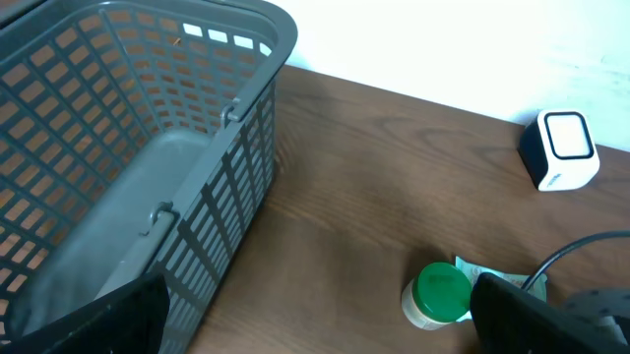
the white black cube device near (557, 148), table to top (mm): 89
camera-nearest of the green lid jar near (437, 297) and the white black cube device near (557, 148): green lid jar
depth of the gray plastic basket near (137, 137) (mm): 517
